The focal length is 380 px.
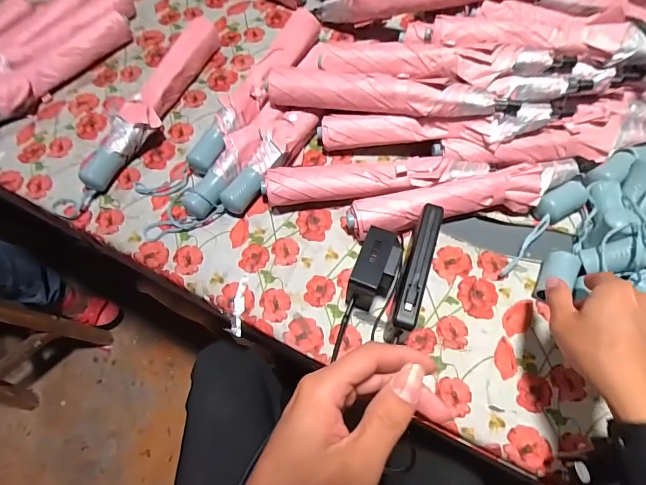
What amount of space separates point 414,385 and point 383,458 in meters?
0.044

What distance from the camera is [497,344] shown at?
0.447 m

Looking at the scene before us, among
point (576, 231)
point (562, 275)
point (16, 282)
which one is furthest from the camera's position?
point (16, 282)

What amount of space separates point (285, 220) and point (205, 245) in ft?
0.367

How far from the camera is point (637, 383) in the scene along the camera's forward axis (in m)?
0.285

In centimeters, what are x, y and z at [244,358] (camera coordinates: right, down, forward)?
(-10.6, 15.7, 50.8)

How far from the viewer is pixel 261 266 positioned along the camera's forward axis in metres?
0.491

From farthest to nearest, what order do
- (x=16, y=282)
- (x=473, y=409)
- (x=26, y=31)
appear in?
(x=16, y=282), (x=26, y=31), (x=473, y=409)

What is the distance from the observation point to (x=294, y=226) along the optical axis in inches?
20.41

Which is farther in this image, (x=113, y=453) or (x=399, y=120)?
(x=113, y=453)

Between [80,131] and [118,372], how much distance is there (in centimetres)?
84.6

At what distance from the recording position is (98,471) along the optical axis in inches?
39.42

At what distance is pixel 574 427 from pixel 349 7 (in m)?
0.663

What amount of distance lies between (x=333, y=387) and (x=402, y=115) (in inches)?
16.13

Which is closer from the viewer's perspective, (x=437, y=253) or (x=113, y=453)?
(x=437, y=253)

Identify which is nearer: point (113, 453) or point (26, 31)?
point (26, 31)

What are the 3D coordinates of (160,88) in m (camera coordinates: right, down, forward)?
(-0.247, -0.231, 0.585)

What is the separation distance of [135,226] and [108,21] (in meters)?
0.367

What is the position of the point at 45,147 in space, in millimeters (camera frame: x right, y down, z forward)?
(-421, -144, 578)

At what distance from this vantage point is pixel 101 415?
1.105 metres

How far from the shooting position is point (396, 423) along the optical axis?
0.697 feet

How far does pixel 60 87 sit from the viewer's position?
24.46 inches

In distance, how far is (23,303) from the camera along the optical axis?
3.037ft
